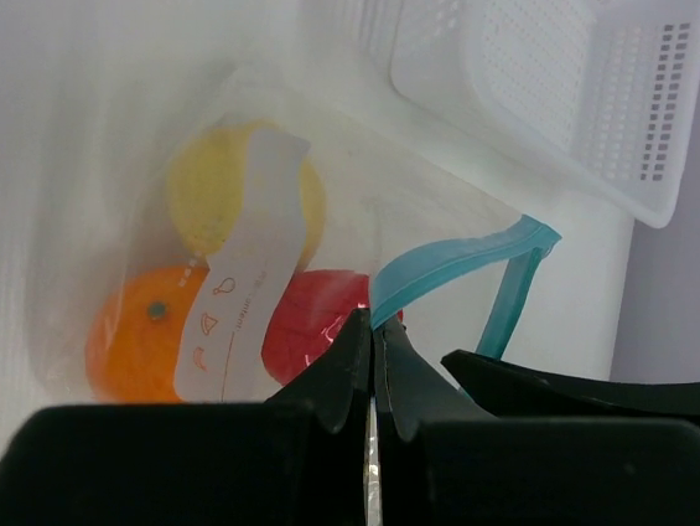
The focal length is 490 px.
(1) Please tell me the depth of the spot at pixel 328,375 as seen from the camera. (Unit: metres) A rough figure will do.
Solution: 0.09 metres
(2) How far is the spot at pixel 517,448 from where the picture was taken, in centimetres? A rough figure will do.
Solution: 3 centimetres
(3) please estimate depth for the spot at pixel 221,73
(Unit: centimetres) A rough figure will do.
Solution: 27 centimetres
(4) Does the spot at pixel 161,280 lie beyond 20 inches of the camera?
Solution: no
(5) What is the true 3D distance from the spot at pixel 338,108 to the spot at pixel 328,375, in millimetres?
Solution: 259 millimetres
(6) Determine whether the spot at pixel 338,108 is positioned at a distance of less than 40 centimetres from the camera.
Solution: yes
